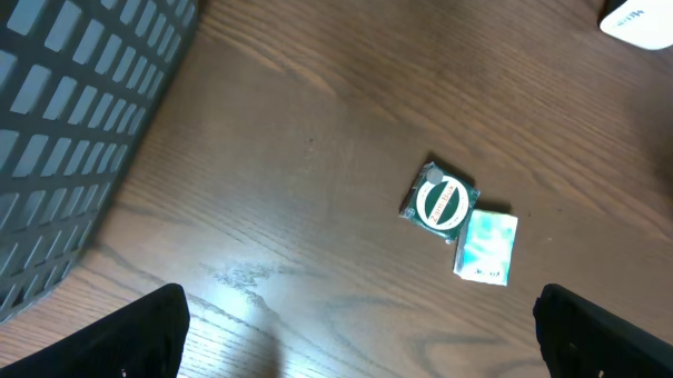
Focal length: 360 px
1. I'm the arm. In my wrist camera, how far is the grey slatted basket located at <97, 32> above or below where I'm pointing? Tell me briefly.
A correction of 57mm up.
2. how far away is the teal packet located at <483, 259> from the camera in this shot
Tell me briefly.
That's 377mm.
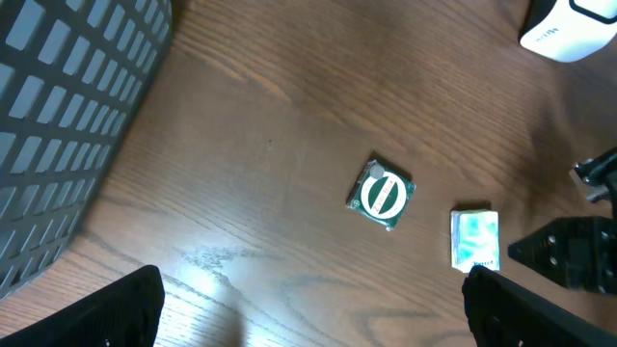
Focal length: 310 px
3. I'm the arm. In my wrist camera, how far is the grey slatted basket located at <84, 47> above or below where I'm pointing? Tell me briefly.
A correction of 57mm up.
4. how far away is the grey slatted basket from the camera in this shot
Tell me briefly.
That's 210mm.
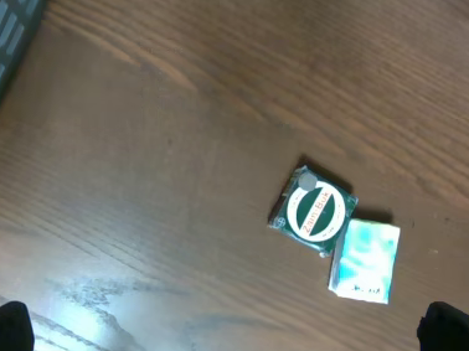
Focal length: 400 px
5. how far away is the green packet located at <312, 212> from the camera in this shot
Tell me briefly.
That's 377mm.
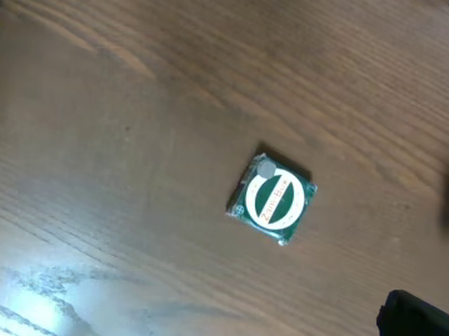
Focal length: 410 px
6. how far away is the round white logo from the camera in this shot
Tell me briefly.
That's 376mm.
